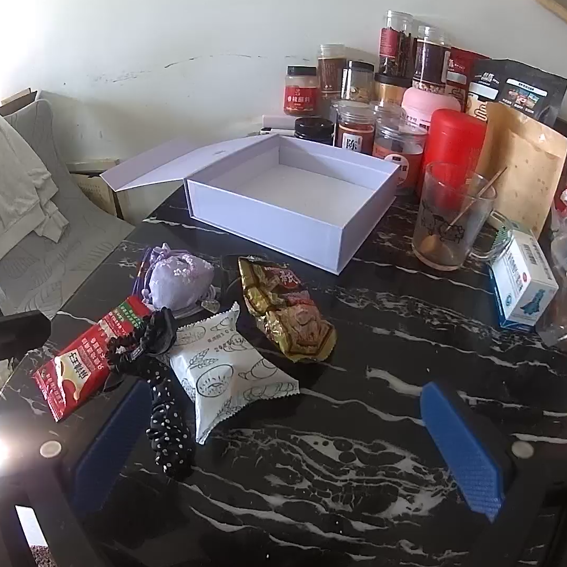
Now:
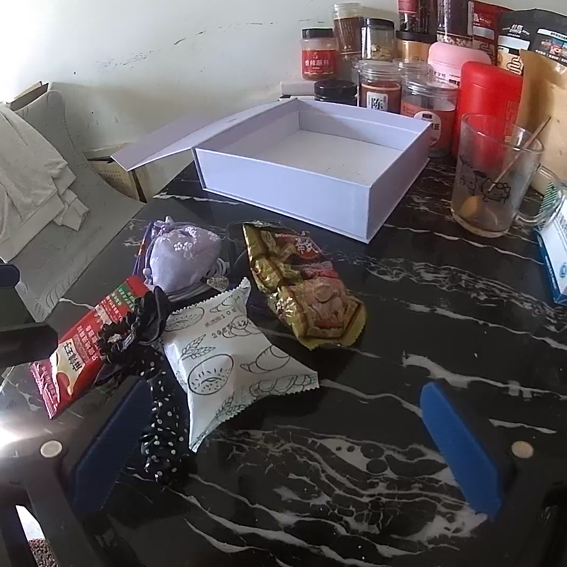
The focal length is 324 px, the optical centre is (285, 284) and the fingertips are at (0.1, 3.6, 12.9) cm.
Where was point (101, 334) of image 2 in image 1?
[109, 346]
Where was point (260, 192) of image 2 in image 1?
[245, 225]
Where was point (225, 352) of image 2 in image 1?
[227, 363]
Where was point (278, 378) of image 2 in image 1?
[267, 385]
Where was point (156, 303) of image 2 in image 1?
[166, 321]
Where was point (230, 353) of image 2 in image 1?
[231, 363]
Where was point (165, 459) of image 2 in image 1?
[174, 453]
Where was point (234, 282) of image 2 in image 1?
[225, 305]
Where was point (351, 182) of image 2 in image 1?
[327, 223]
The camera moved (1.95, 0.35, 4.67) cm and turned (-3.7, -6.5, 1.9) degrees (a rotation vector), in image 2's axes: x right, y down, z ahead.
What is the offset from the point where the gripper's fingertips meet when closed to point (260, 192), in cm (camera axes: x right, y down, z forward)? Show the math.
In image 1: (245, 225)
Lens distortion: small
With the camera's turn undone = (245, 225) rotated by (3.7, 6.5, -1.9) degrees = (279, 204)
Disparity in x = 279 - 260 = 19 px
Pixels from centre = 279 - 285 = -6 px
Depth = (focal length * move right - pixels from centre * move ahead) / disparity = (324 * 1.95 - (-6) * 4.67) / 19 = (631.8 - (-28.02)) / 19 = 659.82 / 19 = 34.7 cm
Right of the camera: about -2.8 cm
Down from the camera: about -10.1 cm
Offset = (right, down, depth) - fingertips = (-2.8, -10.1, 34.7) - (0.1, 3.6, 12.9) = (-2.9, -13.7, 21.8) cm
Between the fingers? no
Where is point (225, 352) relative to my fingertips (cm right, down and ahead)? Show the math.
In image 1: (227, 363)
Lens distortion: small
With the camera's turn undone = (227, 363) rotated by (3.7, 6.5, -1.9) degrees = (267, 341)
Disparity in x = 267 - 225 = 42 px
Pixels from centre = 267 - 285 = -18 px
Depth = (focal length * move right - pixels from centre * move ahead) / disparity = (324 * 1.95 - (-18) * 4.67) / 42 = (631.8 - (-84.06)) / 42 = 715.86 / 42 = 17.0 cm
Right of the camera: about -3.3 cm
Down from the camera: about 3.7 cm
Offset = (right, down, depth) - fingertips = (-3.3, 3.7, 17.0) - (0.1, 3.6, 12.9) = (-3.4, 0.1, 4.1) cm
Between the fingers? no
